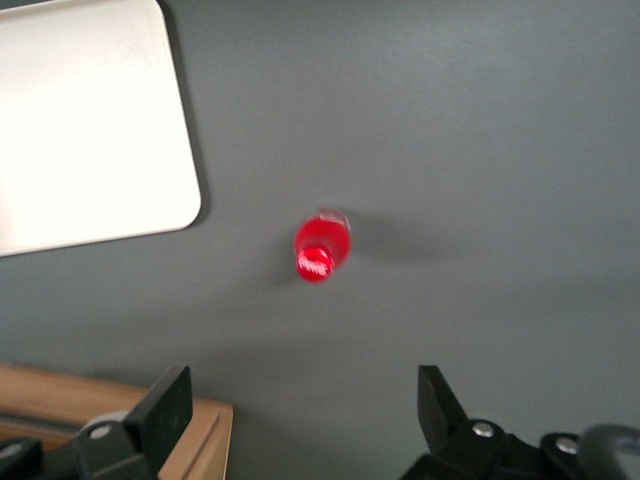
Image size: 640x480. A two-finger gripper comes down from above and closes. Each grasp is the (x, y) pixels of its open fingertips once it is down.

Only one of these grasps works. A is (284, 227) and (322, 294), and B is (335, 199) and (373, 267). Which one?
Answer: A

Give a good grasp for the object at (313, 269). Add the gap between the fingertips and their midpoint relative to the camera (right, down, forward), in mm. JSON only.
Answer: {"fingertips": [[300, 219], [340, 286]], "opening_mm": 64, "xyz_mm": [-3, 11, 318]}

